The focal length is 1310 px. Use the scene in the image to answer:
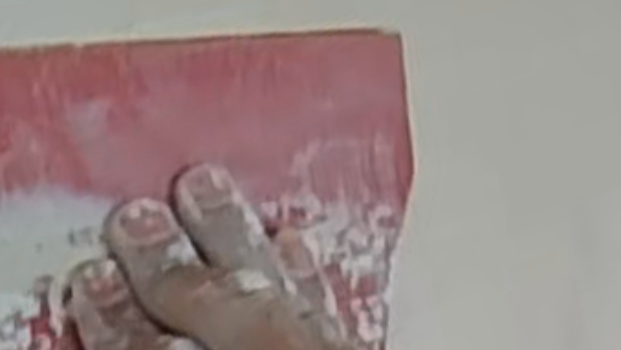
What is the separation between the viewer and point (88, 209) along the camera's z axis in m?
0.301

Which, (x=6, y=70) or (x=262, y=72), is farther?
(x=262, y=72)

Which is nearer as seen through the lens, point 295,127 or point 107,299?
point 107,299

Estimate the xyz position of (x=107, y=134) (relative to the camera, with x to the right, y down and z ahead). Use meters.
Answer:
(-0.047, -0.009, 0.303)

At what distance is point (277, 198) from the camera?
321 mm

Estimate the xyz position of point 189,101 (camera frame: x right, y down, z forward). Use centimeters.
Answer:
(-2.9, -1.8, 31.3)

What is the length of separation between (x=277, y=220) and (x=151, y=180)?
0.108 ft

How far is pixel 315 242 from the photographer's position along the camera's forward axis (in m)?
0.322

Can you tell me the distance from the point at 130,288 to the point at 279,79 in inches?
2.60

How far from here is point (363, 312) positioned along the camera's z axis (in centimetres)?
32.0

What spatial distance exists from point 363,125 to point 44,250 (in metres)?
0.087

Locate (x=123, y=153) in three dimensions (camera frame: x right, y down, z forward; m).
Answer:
(-0.044, -0.005, 0.306)

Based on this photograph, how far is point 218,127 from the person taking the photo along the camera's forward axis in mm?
316

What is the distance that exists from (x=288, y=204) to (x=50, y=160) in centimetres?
6.0

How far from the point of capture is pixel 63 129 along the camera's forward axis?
0.298 metres

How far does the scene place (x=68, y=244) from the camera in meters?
0.299

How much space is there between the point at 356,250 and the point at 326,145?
27 millimetres

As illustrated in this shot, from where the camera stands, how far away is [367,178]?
0.329 meters

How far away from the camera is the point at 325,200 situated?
0.325 meters

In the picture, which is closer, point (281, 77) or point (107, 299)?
point (107, 299)

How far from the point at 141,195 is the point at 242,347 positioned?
6.1 cm
